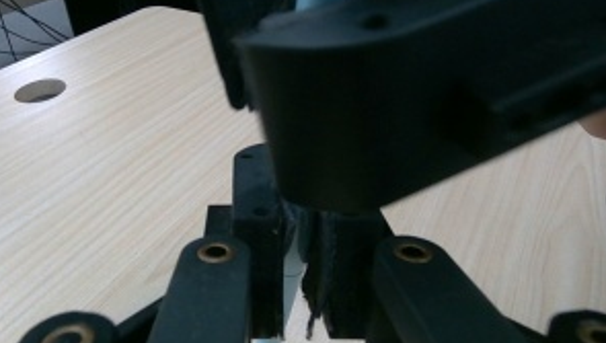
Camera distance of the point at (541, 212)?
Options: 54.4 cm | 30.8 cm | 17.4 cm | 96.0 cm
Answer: 30.8 cm
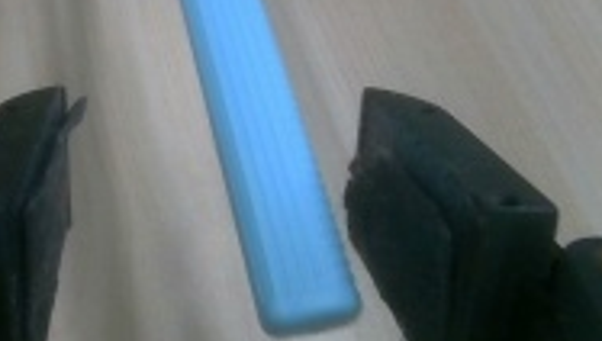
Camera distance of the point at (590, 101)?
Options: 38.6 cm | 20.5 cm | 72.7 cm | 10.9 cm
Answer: 20.5 cm
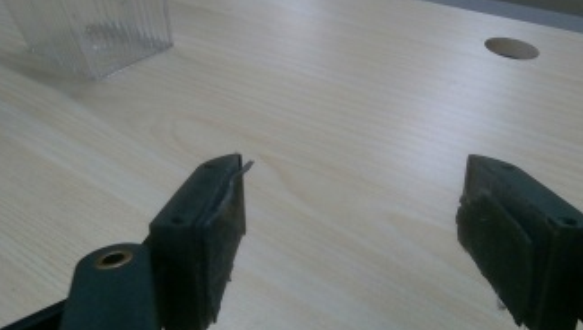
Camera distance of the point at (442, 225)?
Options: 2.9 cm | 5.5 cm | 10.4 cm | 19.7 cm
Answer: 19.7 cm
